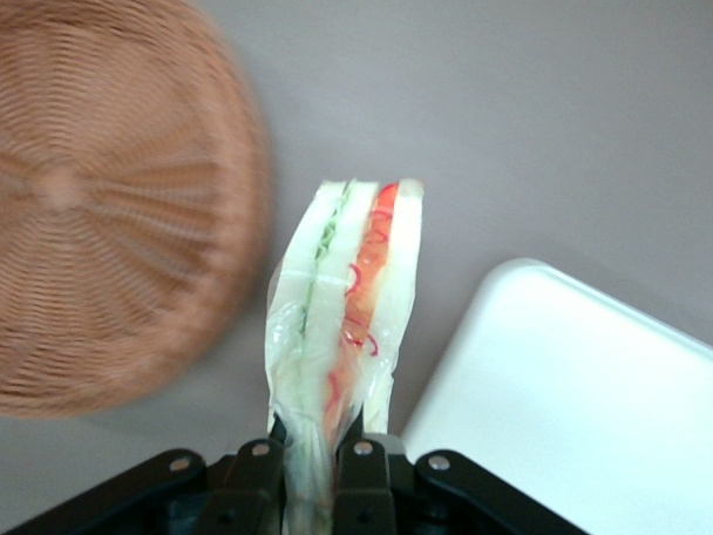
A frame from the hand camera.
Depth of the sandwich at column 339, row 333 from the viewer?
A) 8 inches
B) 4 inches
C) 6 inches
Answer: C
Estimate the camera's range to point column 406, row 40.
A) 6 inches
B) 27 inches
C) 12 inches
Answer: C
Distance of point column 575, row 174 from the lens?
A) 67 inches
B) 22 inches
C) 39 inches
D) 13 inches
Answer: D
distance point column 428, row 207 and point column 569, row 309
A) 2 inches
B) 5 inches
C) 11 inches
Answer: B
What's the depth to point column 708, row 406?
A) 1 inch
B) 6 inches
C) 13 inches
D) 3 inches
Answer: C
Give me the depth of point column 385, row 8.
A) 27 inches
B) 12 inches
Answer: B
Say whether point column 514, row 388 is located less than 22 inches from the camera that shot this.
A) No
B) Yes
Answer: B
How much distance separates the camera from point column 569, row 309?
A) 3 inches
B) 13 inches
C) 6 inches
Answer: B
